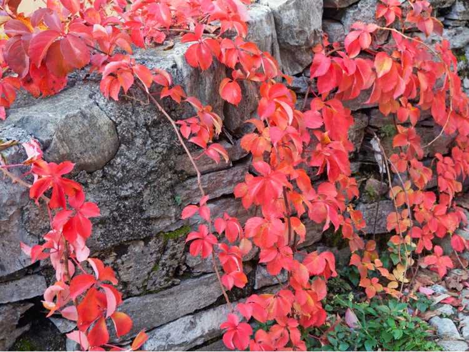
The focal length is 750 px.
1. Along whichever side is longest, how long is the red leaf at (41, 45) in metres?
About 0.09 metres
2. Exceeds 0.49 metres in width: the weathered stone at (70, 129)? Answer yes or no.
No
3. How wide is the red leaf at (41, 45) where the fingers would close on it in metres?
About 0.05 metres
